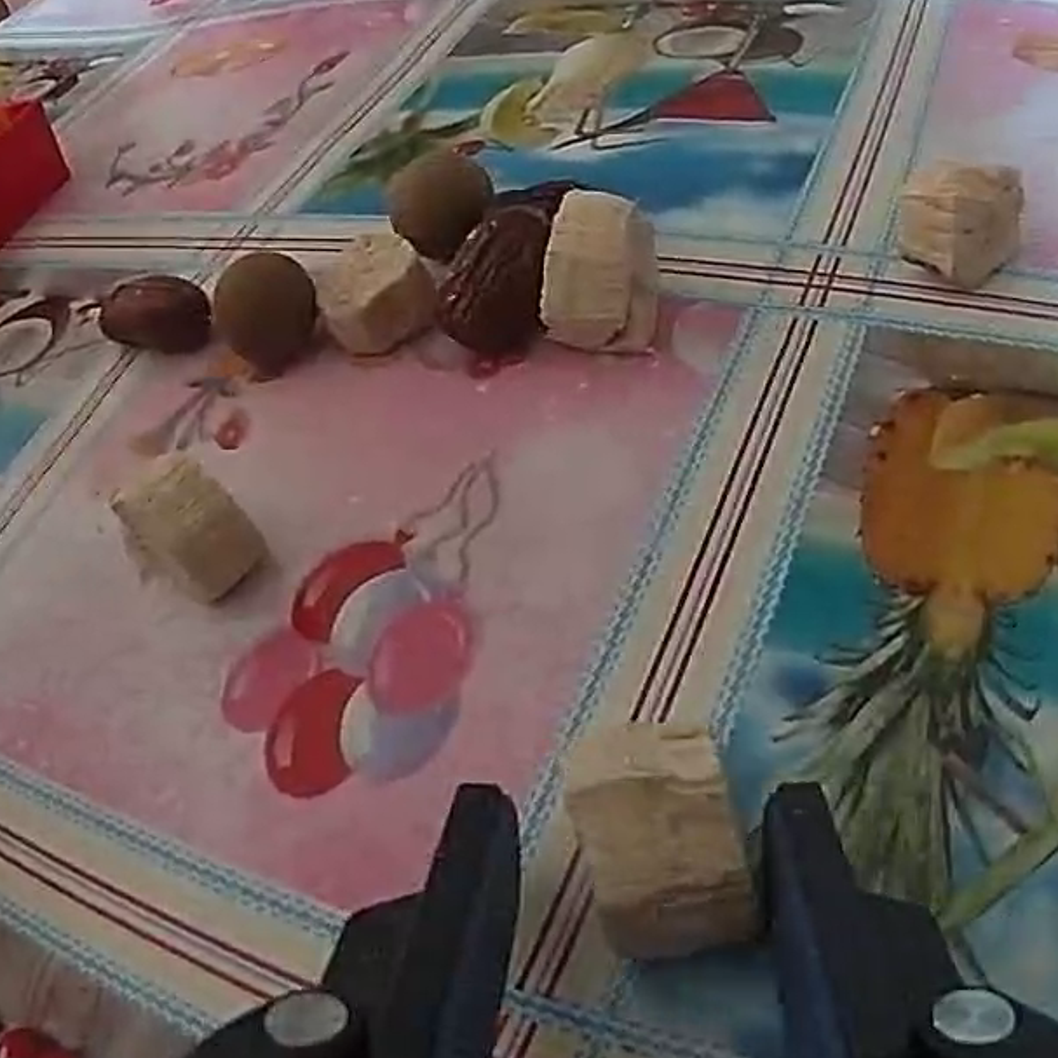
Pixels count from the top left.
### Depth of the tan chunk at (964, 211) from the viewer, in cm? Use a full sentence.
The tan chunk at (964, 211) lies at roughly 18.0 centimeters from the camera.

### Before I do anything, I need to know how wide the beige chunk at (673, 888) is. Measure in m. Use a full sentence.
Measured across, the beige chunk at (673, 888) comes to 0.016 meters.

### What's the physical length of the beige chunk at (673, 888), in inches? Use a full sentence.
The estimated length of the beige chunk at (673, 888) is 1.0 inches.

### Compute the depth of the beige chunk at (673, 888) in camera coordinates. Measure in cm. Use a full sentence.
The depth of the beige chunk at (673, 888) is 10.9 centimeters.

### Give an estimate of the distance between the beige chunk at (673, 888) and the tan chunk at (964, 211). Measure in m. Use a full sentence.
The segment joining the beige chunk at (673, 888) and the tan chunk at (964, 211) has a length of 0.131 meters.

